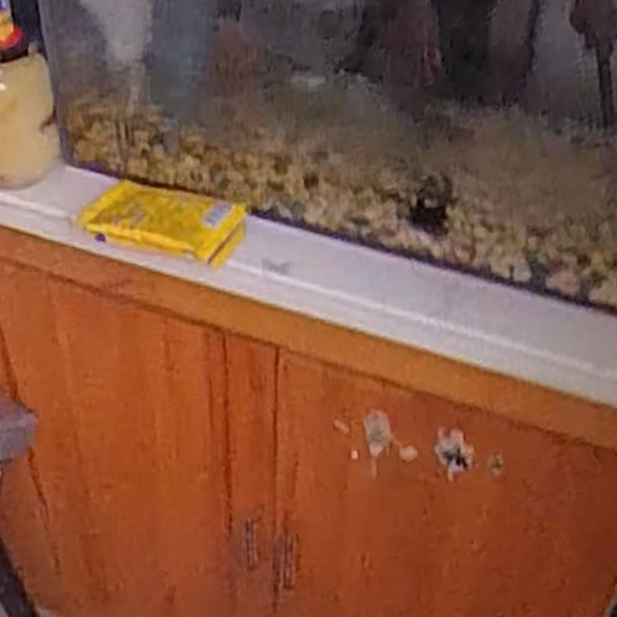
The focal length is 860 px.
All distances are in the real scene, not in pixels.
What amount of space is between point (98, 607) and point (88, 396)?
0.362 meters

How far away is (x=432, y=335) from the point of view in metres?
0.619

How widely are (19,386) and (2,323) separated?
0.325 feet

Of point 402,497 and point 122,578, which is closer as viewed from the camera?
point 402,497

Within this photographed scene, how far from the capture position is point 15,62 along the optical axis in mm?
680

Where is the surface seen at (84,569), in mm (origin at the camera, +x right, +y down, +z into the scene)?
(-302, 352, 1153)

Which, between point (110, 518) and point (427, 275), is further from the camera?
point (110, 518)

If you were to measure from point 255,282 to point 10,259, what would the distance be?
0.991 feet

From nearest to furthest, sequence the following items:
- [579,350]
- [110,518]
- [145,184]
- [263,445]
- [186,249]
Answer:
[579,350] < [186,249] < [145,184] < [263,445] < [110,518]

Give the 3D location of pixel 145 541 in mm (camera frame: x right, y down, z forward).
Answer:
(-208, 297, 1092)

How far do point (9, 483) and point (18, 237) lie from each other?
0.442 meters

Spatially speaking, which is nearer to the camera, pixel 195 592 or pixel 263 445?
pixel 263 445

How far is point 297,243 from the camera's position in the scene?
0.690m

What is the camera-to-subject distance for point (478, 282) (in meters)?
0.643

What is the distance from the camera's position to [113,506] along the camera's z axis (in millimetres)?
1079

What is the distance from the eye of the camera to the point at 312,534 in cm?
91.0

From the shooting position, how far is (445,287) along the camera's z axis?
2.087 ft

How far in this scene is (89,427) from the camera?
1013mm

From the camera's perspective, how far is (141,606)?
1.141m

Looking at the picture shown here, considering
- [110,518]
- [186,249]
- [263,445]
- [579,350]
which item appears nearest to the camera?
[579,350]

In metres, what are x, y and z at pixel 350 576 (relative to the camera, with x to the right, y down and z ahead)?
(0.045, 0.290, 0.926)

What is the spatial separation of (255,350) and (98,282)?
161 millimetres

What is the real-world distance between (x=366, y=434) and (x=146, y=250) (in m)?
0.246
